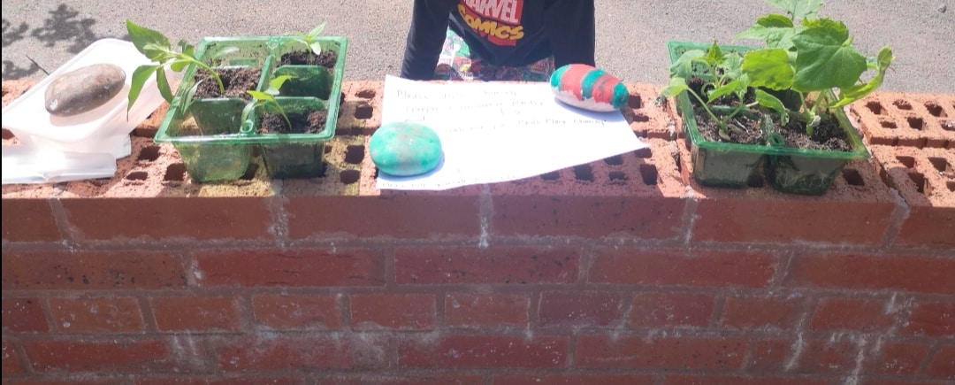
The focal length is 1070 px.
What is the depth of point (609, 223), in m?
1.153
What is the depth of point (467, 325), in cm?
125.1
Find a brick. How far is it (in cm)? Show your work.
Location: (171, 218)
Edge pixels: (67, 216), (271, 219)
Size in pixels = sqrt((271 - 67)^2 + (219 - 216)^2) = 204 px
Actual size: about 21.6 cm
Depth = focal length * actual size / size in pixels = 1070 * 21.6 / 204 = 113.3 cm
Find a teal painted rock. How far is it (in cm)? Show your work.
Location: (405, 149)
Edge pixels: (369, 147), (440, 150)
Size in pixels = sqrt((440 - 369)^2 + (150 - 147)^2) = 71 px
Actual size: about 7.4 cm
Depth = focal length * actual size / size in pixels = 1070 * 7.4 / 71 = 111.5 cm
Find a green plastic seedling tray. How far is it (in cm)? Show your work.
Location: (760, 156)
Edge pixels: (678, 110), (833, 177)
Size in pixels = sqrt((833 - 678)^2 + (177 - 110)^2) = 169 px
Actual size: about 17.6 cm
Depth = focal length * actual size / size in pixels = 1070 * 17.6 / 169 = 111.4 cm
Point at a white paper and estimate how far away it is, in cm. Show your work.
Location: (500, 132)
Edge pixels: (382, 122), (645, 143)
Size in pixels = sqrt((645 - 382)^2 + (143 - 122)^2) = 264 px
Actual size: about 29.1 cm
Depth = focal length * actual size / size in pixels = 1070 * 29.1 / 264 = 117.9 cm
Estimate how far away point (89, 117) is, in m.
1.157
